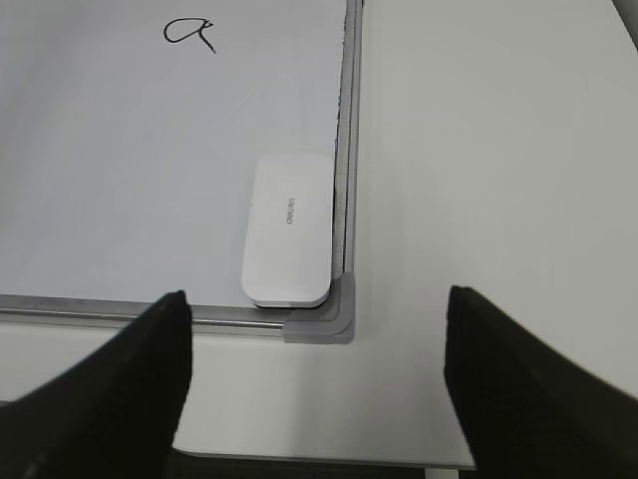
Prompt: Next: point (232,24) or the worktop near (498,200), which is closer to the camera?
(1) point (232,24) (2) the worktop near (498,200)
Response: (2) the worktop near (498,200)

Prompt: What's the 3D distance point (54,117) to the worktop near (498,200)?
(1) 8.2 inches (2) 16.0 inches
Response: (2) 16.0 inches

Prompt: So which is further, point (538,108) or point (423,318)?
(1) point (423,318) (2) point (538,108)
Response: (2) point (538,108)

Prompt: What's farther from the viewpoint: point (489,29) or point (383,208)?
(1) point (489,29) (2) point (383,208)
Response: (1) point (489,29)

Prompt: Camera-wise, point (98,292) or point (54,117), which is closer?
(1) point (54,117) (2) point (98,292)
Response: (2) point (98,292)

Prompt: Give the 3D distance separating point (98,292) and point (383,208).
(1) 13.5 inches (2) 8.8 inches (3) 5.8 inches (4) 3.8 inches
Response: (2) 8.8 inches

